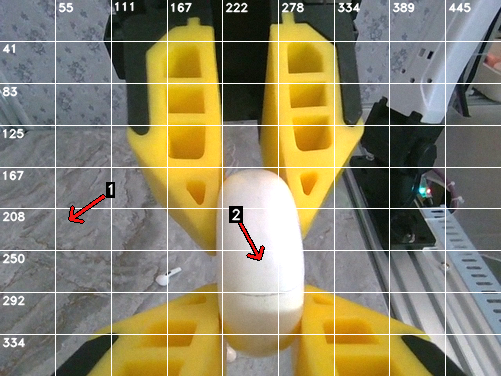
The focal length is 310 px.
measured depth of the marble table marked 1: 46 centimeters
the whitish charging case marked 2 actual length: 4 centimeters
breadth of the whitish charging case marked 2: 2 centimeters
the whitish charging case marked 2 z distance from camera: 6 centimeters
